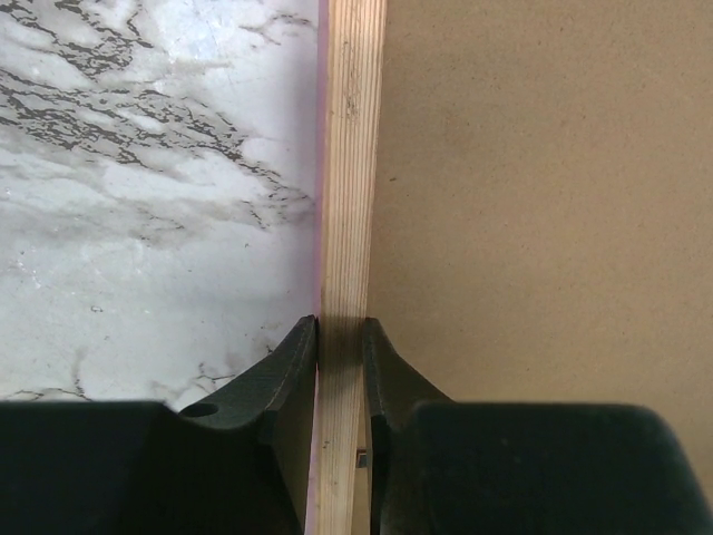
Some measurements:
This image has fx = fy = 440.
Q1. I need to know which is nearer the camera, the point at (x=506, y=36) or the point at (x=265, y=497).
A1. The point at (x=265, y=497)

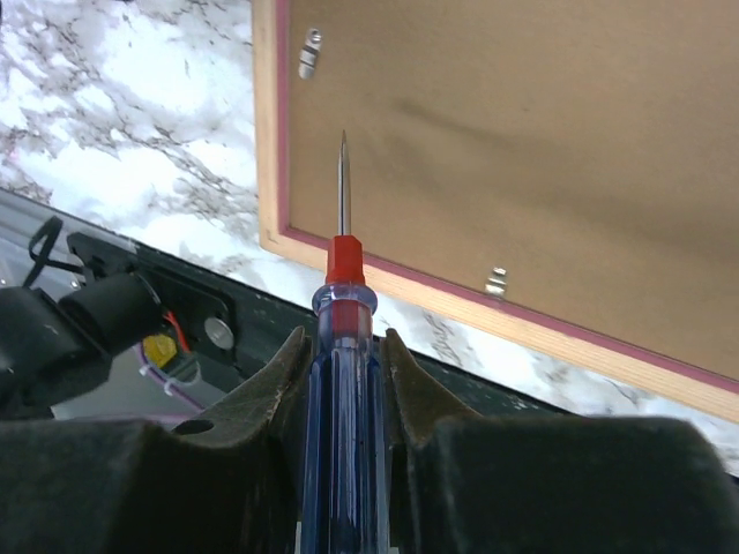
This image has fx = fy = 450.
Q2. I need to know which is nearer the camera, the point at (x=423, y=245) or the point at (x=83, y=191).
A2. The point at (x=423, y=245)

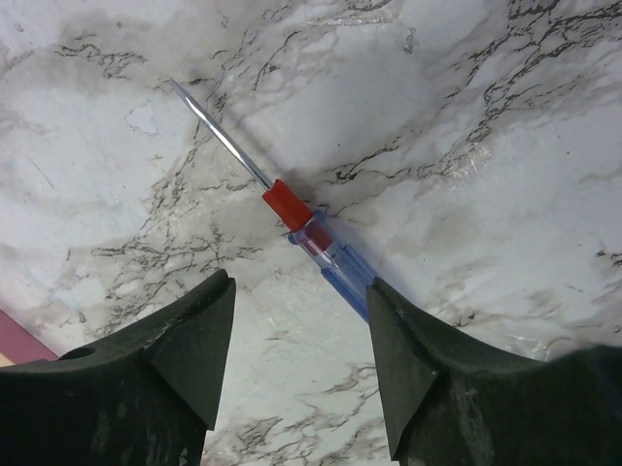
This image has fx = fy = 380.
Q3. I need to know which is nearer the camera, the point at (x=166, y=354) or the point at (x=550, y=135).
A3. The point at (x=166, y=354)

